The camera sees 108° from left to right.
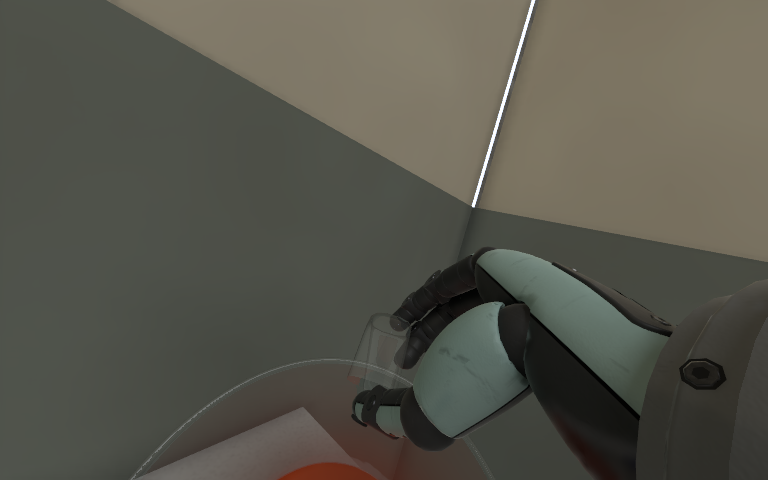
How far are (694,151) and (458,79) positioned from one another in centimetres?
36.8

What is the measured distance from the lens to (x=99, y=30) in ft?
0.523

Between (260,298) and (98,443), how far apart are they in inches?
5.78

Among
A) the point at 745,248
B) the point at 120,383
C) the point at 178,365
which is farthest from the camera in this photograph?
the point at 745,248

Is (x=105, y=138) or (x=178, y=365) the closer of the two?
(x=105, y=138)

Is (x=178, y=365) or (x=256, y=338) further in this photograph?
(x=256, y=338)

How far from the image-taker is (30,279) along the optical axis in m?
0.163

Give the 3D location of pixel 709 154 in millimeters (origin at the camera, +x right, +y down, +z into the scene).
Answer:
(475, -125, 410)

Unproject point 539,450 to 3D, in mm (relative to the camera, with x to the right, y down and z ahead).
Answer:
(274, 371, 494)

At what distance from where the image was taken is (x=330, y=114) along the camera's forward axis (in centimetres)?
28.9

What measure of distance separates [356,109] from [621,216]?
1.511 feet

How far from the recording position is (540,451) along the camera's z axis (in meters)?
0.493

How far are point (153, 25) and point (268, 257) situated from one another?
7.24 inches

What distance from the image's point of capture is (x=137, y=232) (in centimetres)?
19.5

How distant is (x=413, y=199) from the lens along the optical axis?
43.7 cm

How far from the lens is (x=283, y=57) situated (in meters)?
0.240

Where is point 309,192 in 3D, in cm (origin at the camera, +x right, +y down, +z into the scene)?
(-7.7, -4.9, 29.1)

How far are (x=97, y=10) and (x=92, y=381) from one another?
23.5 cm

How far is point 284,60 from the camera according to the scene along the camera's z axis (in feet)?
0.793

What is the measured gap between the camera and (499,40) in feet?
1.717

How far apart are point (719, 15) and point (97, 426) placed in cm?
87.9

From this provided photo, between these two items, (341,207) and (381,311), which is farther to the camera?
(381,311)

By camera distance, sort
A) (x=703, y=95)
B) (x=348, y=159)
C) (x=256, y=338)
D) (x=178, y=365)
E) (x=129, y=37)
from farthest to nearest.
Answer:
(x=703, y=95)
(x=348, y=159)
(x=256, y=338)
(x=178, y=365)
(x=129, y=37)
